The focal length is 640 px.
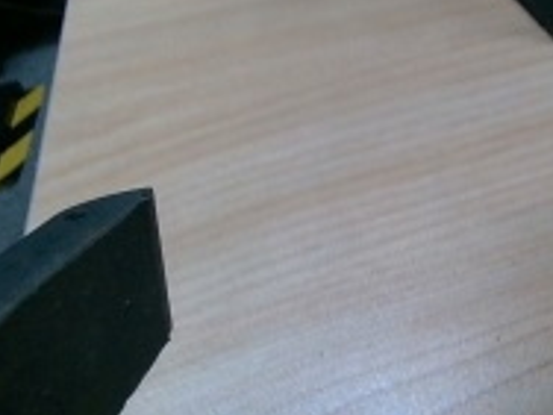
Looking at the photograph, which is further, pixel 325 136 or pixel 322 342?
pixel 325 136

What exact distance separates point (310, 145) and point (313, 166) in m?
0.015

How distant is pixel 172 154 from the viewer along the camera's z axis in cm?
34.6

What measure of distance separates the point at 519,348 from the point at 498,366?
1.0 cm

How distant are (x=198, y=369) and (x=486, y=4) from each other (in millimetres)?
263

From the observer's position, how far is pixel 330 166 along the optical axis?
12.30 inches

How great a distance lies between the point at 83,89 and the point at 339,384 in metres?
0.252

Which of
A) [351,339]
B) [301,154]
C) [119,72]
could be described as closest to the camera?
[351,339]

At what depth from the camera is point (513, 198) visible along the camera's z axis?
269 millimetres

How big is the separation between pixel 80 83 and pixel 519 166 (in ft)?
0.873

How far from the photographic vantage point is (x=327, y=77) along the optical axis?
1.169 ft

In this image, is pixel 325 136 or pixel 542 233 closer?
pixel 542 233

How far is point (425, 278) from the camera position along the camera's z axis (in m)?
0.258

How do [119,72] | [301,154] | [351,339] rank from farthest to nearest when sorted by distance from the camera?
[119,72] > [301,154] > [351,339]

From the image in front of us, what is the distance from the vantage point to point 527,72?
12.51 inches

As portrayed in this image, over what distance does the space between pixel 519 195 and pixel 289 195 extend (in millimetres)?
107

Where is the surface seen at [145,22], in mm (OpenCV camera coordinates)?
(-84, -123, 444)

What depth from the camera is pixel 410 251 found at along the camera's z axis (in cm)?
26.8

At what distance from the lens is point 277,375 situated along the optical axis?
24.9 cm

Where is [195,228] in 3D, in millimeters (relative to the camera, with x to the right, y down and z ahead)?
(-35, 9, 309)

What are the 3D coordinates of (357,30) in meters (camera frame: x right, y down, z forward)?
(0.049, -0.106, 0.379)

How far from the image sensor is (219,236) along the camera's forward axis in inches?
11.87
